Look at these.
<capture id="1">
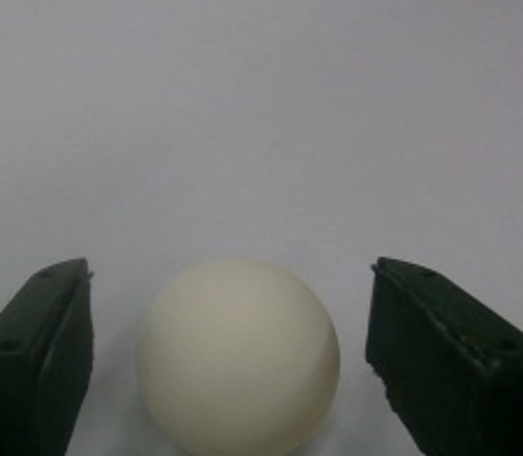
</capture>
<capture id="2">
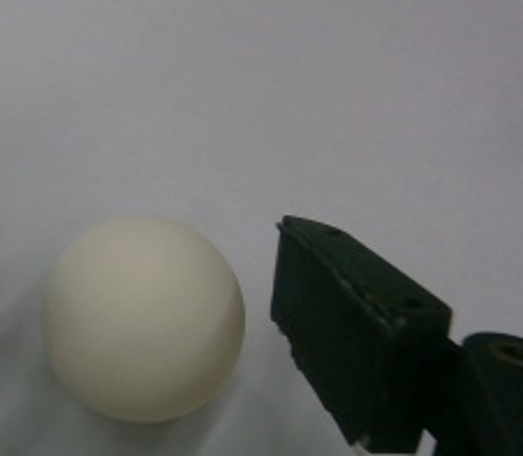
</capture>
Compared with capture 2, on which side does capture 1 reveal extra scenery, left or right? Left.
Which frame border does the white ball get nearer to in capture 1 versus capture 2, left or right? Right.
